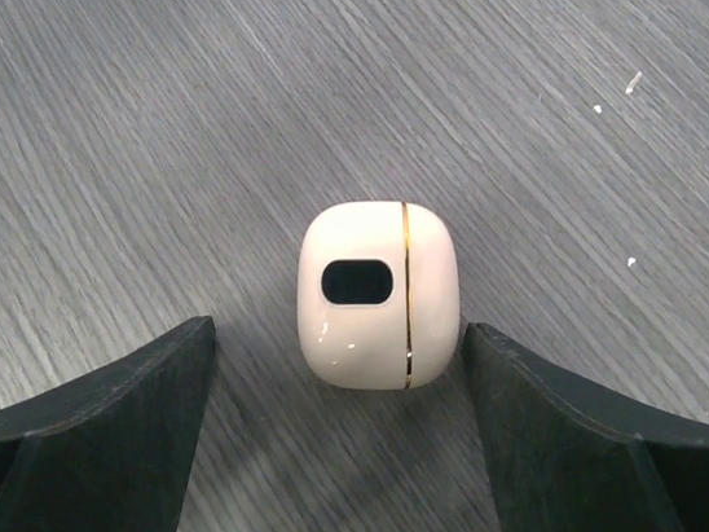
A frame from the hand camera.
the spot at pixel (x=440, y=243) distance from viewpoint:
139 millimetres
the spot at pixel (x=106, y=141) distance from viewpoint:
171 millimetres
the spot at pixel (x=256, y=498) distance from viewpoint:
140 millimetres
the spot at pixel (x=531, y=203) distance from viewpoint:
166 millimetres
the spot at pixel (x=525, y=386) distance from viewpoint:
98 millimetres
